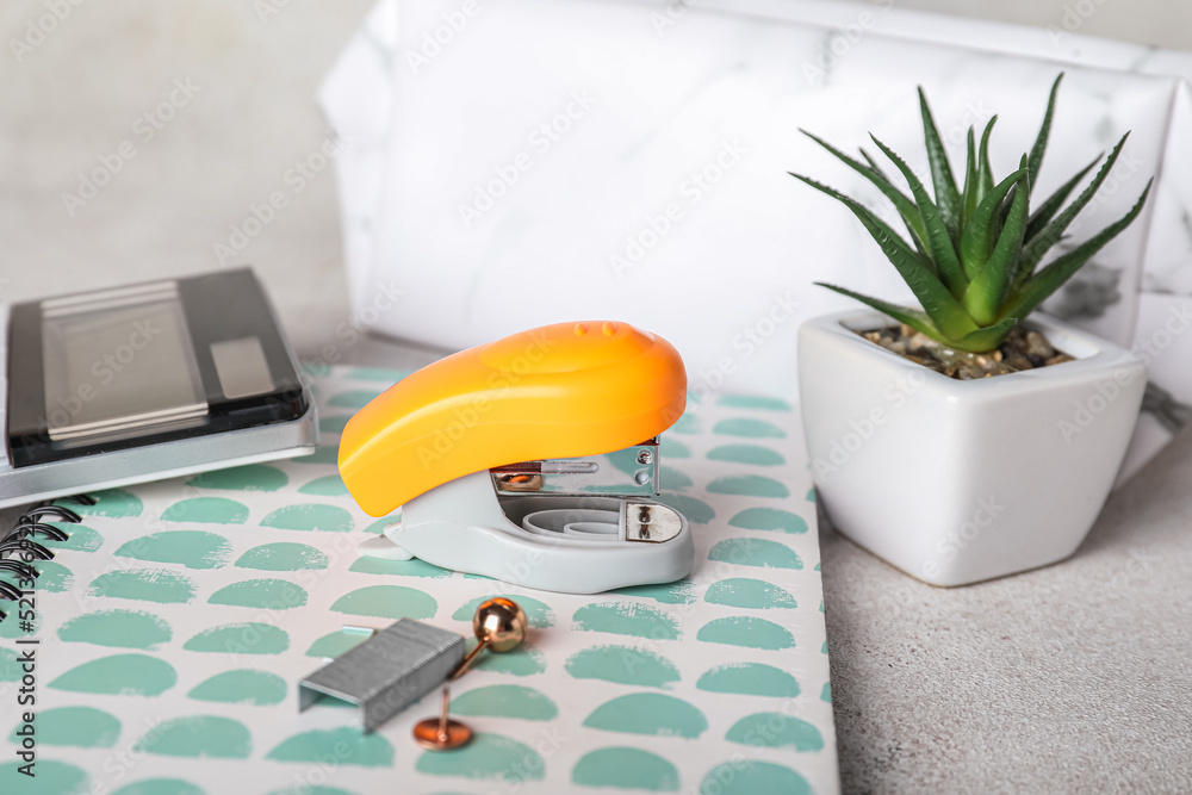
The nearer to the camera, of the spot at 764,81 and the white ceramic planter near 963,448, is the white ceramic planter near 963,448.
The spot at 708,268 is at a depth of 34.9 centimetres.
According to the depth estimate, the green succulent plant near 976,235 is 26.7 centimetres from the camera.
